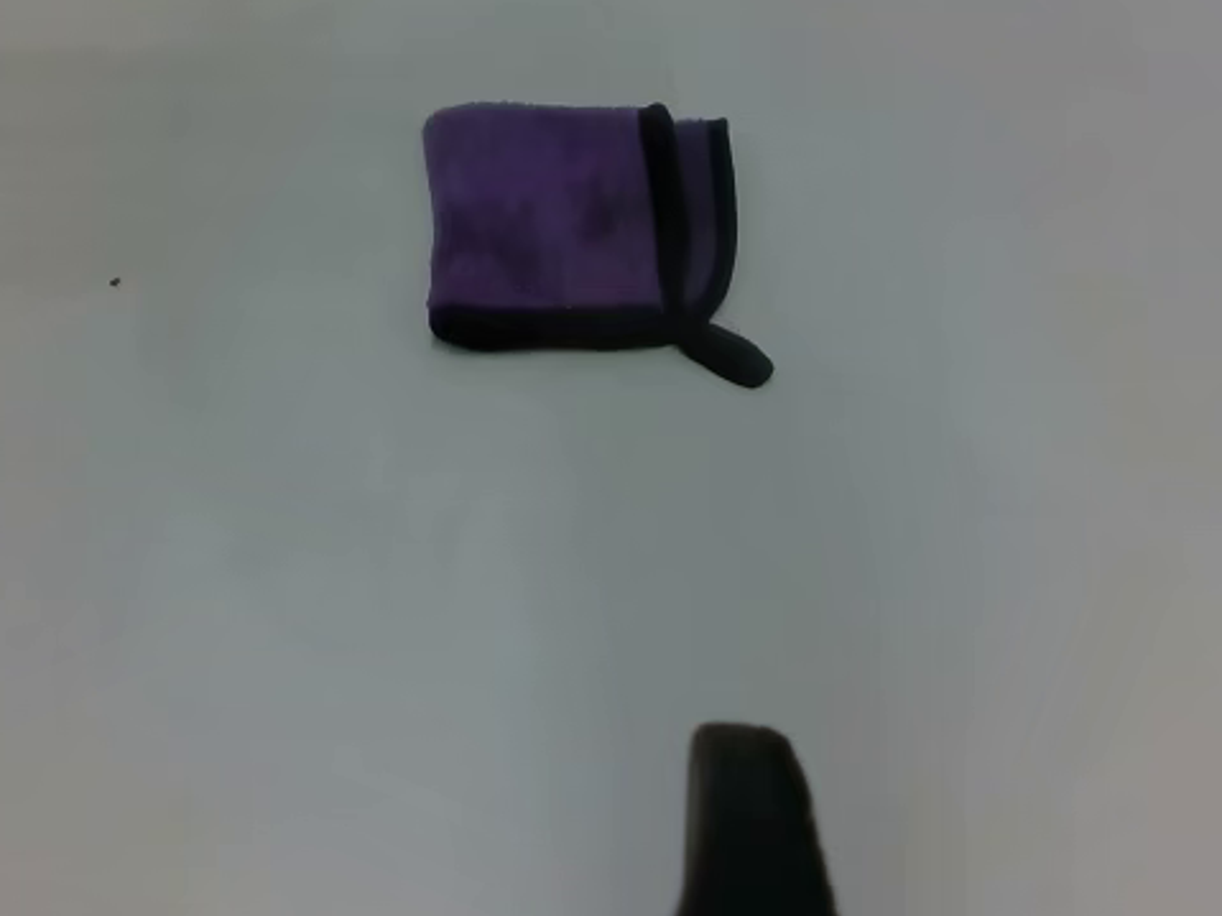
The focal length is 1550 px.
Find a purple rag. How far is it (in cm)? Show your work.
Position in the image: (582, 218)
Opposite edges: (434, 246), (736, 246)
Size in pixels = 736 - 434 = 302 px
Actual size ~ 11.5 cm
Depth = focal length * actual size / size in pixels = 1550 * 11.5 / 302 = 59.0 cm
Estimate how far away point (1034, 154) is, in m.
0.626
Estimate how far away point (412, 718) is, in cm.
49.8
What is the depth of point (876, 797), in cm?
48.2
